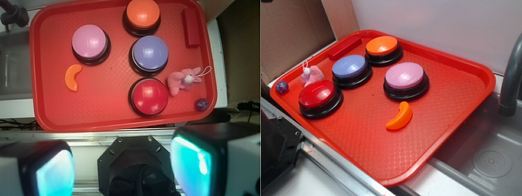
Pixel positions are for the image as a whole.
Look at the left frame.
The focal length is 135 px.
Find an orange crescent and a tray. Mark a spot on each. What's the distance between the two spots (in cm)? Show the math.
Orange crescent: pixel (73, 77), depth ≈ 29.5 cm
Tray: pixel (41, 114), depth ≈ 28.8 cm
Offset in the image plane ≈ 10.9 cm
Depth offset = 29.5 − 28.8 = 0.7 cm
Straight-line distance = √(offset in the image plane² + depth offset²) = √(10.9² + 0.7²) = 10.9 cm
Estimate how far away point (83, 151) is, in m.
0.288
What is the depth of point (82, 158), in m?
0.288
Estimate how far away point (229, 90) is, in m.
0.330
